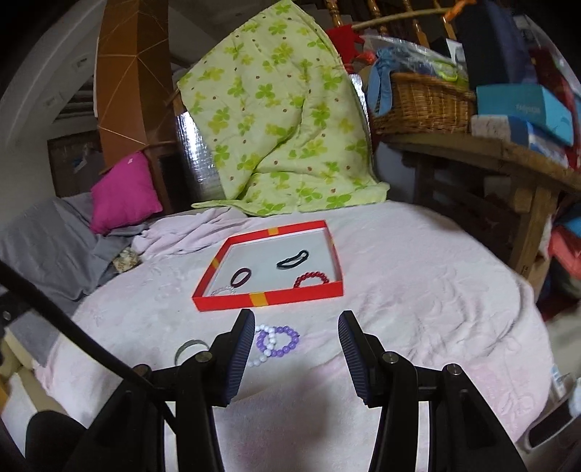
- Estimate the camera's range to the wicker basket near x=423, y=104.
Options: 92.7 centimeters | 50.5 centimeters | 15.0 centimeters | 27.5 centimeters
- 50.5 centimeters
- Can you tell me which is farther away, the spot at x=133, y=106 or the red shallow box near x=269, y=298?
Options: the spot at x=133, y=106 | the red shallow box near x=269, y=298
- the spot at x=133, y=106
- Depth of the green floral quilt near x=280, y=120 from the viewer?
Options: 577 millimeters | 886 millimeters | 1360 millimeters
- 886 millimeters
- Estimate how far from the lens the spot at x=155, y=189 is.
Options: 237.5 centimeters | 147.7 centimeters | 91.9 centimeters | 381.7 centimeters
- 91.9 centimeters
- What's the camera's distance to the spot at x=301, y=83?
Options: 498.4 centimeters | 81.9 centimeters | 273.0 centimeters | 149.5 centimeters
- 81.9 centimeters
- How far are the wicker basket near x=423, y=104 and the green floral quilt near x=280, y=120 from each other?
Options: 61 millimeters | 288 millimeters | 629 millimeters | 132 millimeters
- 629 millimeters
